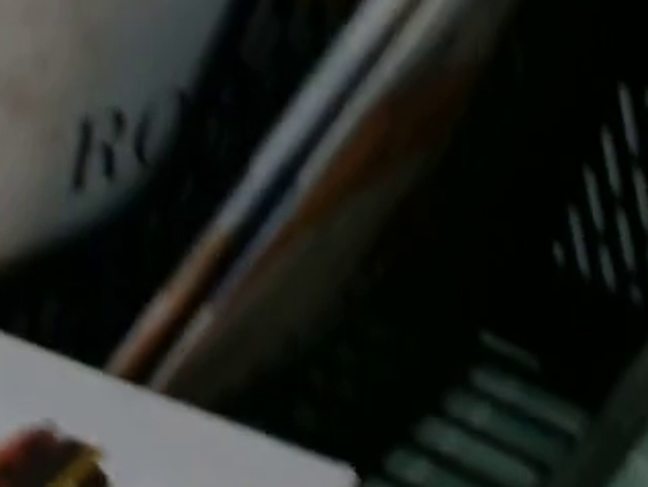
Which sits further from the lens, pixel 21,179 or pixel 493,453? It's pixel 493,453.
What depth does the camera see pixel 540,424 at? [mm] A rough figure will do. Its depth is about 499 mm.
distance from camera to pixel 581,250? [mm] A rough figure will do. Somewhere near 530 mm.
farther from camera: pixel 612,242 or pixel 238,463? Pixel 612,242 sits farther back.
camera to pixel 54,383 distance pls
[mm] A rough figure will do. About 309 mm.
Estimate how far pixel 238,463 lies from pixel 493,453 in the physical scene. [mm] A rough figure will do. ~206 mm
